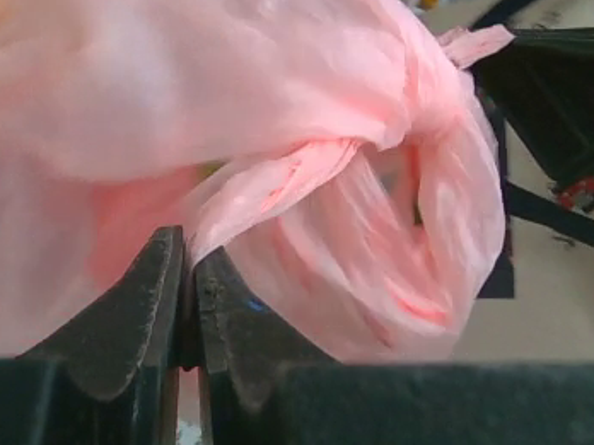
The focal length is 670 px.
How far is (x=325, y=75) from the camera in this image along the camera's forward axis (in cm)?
15.9

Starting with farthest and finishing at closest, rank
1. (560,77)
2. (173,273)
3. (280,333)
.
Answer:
(560,77) > (173,273) > (280,333)

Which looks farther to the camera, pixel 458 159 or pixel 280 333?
pixel 458 159

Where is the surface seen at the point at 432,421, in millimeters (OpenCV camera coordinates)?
(6, 9, 34)

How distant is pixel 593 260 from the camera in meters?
0.384

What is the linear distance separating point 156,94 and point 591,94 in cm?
22.1

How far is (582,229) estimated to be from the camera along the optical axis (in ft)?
1.126

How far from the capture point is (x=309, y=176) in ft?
0.497

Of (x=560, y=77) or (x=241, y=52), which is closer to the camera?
(x=241, y=52)

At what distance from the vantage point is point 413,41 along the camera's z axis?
17.5 centimetres

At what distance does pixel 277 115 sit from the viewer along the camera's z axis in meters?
0.154

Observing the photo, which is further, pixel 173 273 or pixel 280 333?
pixel 173 273

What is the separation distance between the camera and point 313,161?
6.03 inches

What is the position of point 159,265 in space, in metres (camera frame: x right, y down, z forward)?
(-0.025, 0.008, 0.119)

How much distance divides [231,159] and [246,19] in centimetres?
3.6

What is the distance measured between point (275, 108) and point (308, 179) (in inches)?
0.73

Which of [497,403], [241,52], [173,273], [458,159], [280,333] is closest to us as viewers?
[497,403]

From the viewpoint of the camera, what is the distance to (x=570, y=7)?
0.436 m

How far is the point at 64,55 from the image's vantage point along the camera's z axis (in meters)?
0.164

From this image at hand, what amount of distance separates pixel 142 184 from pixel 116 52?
3.4cm

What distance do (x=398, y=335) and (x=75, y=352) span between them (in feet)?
0.337

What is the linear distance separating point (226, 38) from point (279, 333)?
9.1cm

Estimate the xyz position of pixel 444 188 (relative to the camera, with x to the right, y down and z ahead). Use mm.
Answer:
(39, -9, 186)
